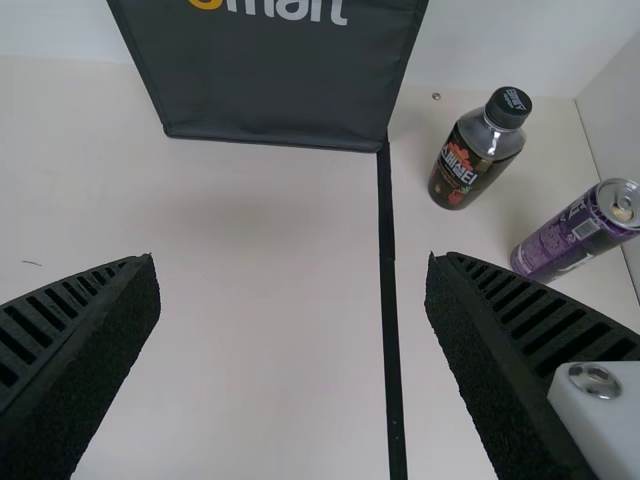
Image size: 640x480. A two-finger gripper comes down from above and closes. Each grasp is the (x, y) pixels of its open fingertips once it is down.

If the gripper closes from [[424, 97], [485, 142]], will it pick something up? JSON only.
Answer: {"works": false, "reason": "slips"}

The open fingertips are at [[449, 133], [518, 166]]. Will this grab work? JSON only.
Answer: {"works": false, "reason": "misses"}

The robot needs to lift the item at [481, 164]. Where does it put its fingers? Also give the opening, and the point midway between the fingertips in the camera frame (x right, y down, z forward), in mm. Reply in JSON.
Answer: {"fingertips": [[462, 112], [528, 146]], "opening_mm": 74, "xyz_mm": [178, -113, 400]}

